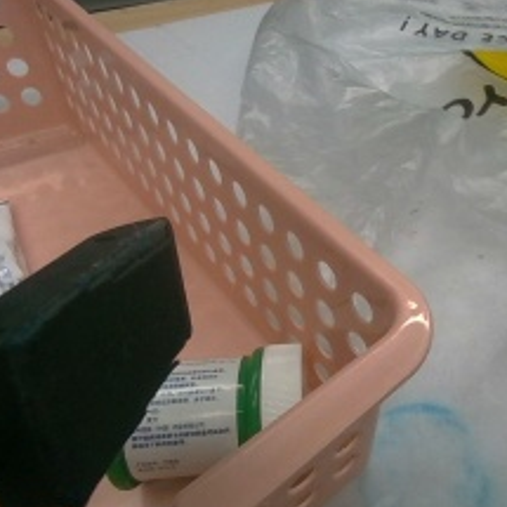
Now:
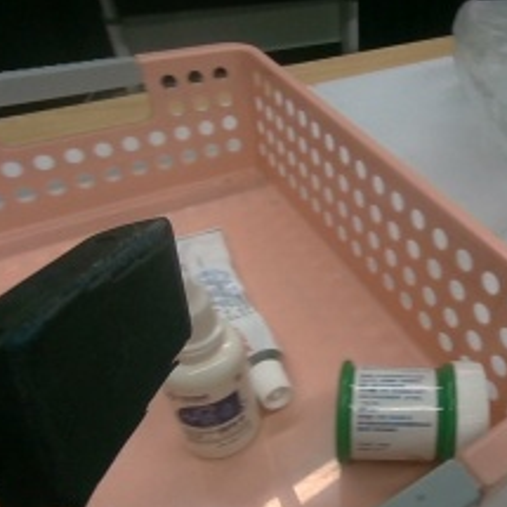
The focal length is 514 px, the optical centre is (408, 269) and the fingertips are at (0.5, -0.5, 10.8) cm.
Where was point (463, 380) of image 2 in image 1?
[271, 370]
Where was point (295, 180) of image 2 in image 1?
[107, 138]
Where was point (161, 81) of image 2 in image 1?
out of view
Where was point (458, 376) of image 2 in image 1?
[264, 365]
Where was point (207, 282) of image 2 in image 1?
out of view
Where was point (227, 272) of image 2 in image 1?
[2, 255]
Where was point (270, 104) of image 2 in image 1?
[63, 47]
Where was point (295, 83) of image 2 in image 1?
[88, 22]
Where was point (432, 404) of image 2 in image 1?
[231, 404]
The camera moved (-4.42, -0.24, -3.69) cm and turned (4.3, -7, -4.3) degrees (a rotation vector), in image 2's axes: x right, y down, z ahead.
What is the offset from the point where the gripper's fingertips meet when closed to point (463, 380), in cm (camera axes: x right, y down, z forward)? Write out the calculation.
In image 1: (271, 370)
Lens distortion: small
Without the rotation = (271, 370) rotated by (-4.3, 7, 4.3) degrees = (326, 399)
Parallax in x = 326 - 463 = -137 px
Pixels from centre = 326 - 408 = -82 px
Depth = (focal length * move right - pixels from centre * move ahead) / parallax = (514 * (-4.42) - (-82) * (-3.69)) / (-137) = (-2271.88 - 302.58) / (-137) = -2574.46 / (-137) = 18.8 cm
Right of the camera = (x - centre x) * depth / focal length = (463 - 408) * 18.8 / 514 = 2.0 cm
Down from the camera = (y - centre y) * depth / focal length = (380 - 269) * 18.8 / 514 = 4.1 cm
From the fingertips = (right, down, depth) - fingertips = (2.0, 4.1, 18.8) - (0.5, -0.5, 10.8) = (1.5, 4.6, 8.0) cm
Would closing now pinch that exact spot? no
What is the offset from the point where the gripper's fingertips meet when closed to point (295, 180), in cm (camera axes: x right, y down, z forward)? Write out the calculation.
In image 1: (107, 138)
Lens distortion: small
Without the rotation = (107, 138) rotated by (-4.3, 7, 4.3) degrees = (198, 167)
Parallax in x = 198 - 295 = -97 px
Pixels from centre = 198 - 408 = -210 px
Depth = (focal length * move right - pixels from centre * move ahead) / parallax = (514 * (-4.42) - (-210) * (-3.69)) / (-97) = (-2271.88 - 774.9) / (-97) = -3046.78 / (-97) = 31.4 cm
Right of the camera = (x - centre x) * depth / focal length = (295 - 408) * 31.4 / 514 = -6.9 cm
Down from the camera = (y - centre y) * depth / focal length = (180 - 269) * 31.4 / 514 = -5.4 cm
From the fingertips = (right, down, depth) - fingertips = (-6.9, -5.4, 31.4) - (0.5, -0.5, 10.8) = (-7.4, -4.9, 20.6) cm
Would closing now pinch that exact spot? no
